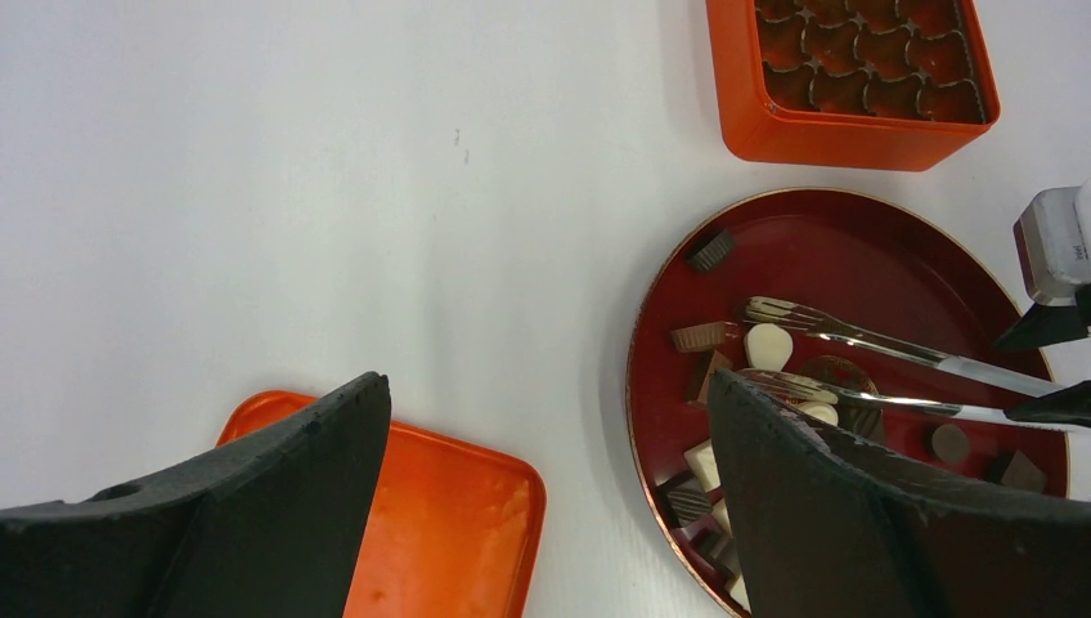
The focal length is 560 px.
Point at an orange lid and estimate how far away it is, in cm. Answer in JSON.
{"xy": [448, 550], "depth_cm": 31.3}
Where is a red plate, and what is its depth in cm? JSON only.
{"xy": [835, 251], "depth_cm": 40.3}
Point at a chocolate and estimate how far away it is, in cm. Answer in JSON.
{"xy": [683, 495], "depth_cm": 32.7}
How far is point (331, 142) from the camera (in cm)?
37.1
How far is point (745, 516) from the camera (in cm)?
11.8
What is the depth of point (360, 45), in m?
0.394
